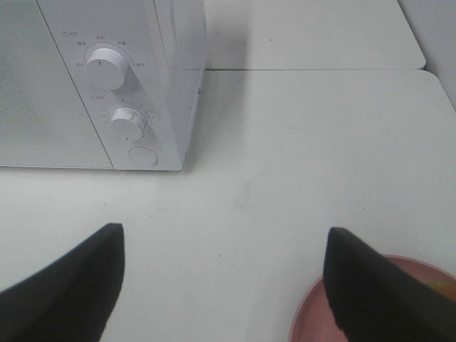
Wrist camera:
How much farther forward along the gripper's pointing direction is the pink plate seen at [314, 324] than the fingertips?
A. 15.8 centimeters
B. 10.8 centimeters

A. 15.8 centimeters

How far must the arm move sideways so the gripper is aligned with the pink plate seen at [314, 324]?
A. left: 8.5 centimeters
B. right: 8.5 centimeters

B. right: 8.5 centimeters

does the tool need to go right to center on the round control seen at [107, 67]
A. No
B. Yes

A. No

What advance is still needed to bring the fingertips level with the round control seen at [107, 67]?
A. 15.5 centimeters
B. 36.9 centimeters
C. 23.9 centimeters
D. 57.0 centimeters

C. 23.9 centimeters

